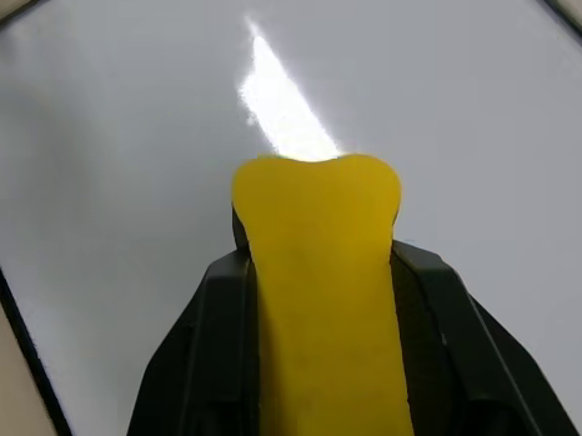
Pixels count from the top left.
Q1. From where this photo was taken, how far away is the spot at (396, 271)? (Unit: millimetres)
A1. 88 mm

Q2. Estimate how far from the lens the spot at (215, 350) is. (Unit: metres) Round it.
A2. 0.07 m

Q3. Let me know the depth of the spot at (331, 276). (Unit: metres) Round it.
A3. 0.09 m

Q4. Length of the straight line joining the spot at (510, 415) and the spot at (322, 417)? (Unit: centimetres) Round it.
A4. 3 cm

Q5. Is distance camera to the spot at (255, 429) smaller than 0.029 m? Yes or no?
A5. no

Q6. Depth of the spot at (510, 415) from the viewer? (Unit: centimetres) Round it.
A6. 6 cm

